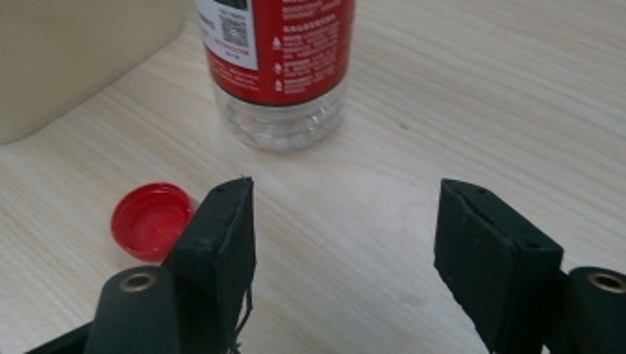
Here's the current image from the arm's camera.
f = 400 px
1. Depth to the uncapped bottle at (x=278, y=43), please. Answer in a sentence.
The uncapped bottle at (x=278, y=43) lies at roughly 14.0cm from the camera.
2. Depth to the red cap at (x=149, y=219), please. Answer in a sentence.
The red cap at (x=149, y=219) lies at roughly 17.1cm from the camera.
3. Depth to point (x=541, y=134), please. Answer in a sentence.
Point (x=541, y=134) lies at roughly 20.3cm from the camera.
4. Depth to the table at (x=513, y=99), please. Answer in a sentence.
The table at (x=513, y=99) lies at roughly 21.7cm from the camera.
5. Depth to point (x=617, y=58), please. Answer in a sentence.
Point (x=617, y=58) lies at roughly 23.6cm from the camera.
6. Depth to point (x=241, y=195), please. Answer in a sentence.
Point (x=241, y=195) lies at roughly 8.7cm from the camera.
